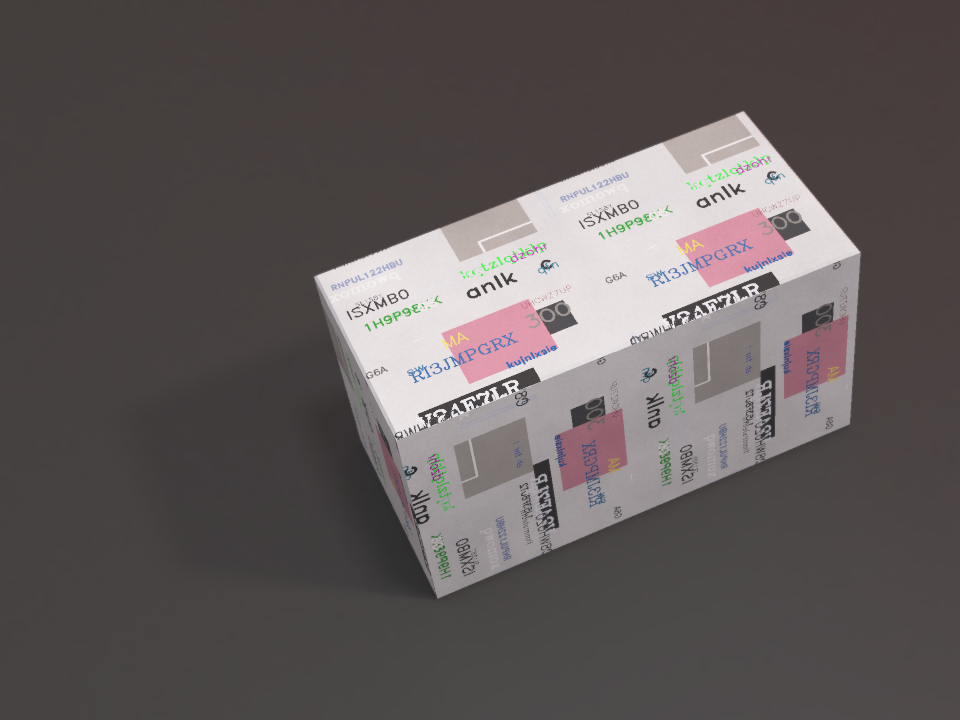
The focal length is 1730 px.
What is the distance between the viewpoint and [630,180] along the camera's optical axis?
1.538 ft

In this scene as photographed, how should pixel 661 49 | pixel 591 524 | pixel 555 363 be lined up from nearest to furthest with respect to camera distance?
1. pixel 555 363
2. pixel 591 524
3. pixel 661 49

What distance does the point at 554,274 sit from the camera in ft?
1.48

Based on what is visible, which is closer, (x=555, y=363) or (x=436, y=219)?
(x=555, y=363)

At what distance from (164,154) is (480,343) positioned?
0.22 meters

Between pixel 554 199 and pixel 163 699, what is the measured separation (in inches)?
6.74

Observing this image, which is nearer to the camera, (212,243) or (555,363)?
(555,363)

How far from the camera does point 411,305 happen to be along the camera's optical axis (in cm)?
44.9

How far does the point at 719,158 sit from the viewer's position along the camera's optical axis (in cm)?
47.0

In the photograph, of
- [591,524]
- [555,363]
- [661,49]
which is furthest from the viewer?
[661,49]

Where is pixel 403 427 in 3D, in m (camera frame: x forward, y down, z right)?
(0.423, 0.016, -0.019)

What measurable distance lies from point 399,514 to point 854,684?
0.435ft

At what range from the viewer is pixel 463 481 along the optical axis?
44.3 cm

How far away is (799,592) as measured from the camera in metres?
0.46

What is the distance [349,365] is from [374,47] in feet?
0.69

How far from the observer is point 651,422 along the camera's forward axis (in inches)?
18.02

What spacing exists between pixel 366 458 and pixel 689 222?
12.3cm

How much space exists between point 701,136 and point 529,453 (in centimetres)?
10.3

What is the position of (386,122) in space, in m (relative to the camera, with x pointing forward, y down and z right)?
(0.607, -0.083, -0.033)

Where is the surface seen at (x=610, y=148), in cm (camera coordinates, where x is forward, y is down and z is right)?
(58.4, -7.1, 4.4)

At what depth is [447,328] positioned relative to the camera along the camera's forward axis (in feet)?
1.45

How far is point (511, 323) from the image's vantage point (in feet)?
1.45

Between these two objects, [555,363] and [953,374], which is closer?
[555,363]
